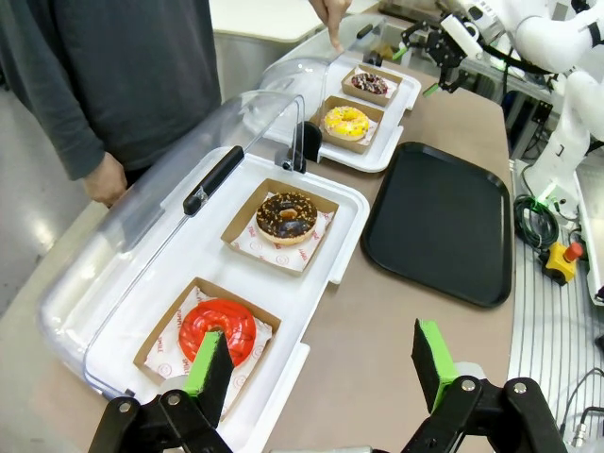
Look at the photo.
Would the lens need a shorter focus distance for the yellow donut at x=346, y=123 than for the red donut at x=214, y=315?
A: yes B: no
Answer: B
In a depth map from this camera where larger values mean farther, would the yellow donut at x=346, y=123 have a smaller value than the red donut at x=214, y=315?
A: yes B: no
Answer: B
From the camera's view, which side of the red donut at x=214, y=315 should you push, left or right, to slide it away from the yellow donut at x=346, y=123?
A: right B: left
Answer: A
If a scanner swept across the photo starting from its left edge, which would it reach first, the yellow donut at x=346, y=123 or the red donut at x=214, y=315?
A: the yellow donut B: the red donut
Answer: B
